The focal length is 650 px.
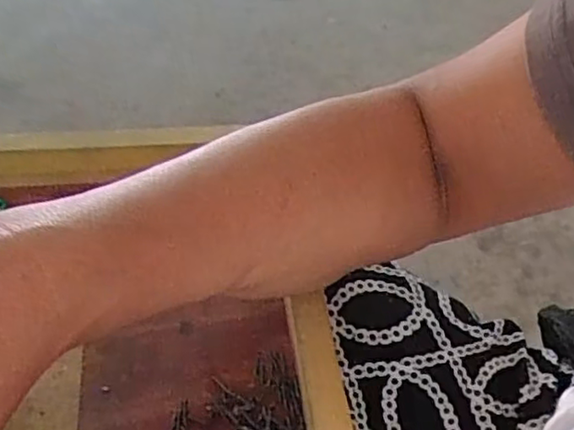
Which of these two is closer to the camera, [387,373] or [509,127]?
[509,127]

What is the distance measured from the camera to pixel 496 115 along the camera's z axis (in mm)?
285

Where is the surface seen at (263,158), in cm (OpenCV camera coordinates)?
(-0.9, -2.3, 26.1)

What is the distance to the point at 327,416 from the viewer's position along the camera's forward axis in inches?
10.50

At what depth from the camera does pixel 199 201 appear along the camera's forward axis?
0.231 metres

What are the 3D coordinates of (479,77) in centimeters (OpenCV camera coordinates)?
(8.8, -6.3, 29.4)

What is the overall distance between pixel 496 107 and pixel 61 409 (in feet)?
0.777

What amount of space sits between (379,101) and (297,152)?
6.4 centimetres

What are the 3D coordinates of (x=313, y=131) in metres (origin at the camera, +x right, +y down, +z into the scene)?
(0.012, -0.038, 0.288)

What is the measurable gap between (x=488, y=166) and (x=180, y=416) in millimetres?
178

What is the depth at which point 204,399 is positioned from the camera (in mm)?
297

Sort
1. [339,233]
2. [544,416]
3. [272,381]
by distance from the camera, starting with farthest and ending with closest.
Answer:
[544,416] → [272,381] → [339,233]

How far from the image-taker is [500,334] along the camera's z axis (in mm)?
423

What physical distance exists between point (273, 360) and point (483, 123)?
0.149 metres

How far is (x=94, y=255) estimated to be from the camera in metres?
0.197

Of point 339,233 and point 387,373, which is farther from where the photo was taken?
point 387,373

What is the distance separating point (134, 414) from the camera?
0.956 feet

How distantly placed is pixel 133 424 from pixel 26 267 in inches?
5.08

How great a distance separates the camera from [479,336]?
16.49 inches

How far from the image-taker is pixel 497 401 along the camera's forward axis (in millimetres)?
395

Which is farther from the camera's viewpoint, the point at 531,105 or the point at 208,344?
the point at 208,344

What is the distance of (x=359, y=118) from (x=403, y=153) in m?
0.027

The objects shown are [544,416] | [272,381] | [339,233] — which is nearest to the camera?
[339,233]
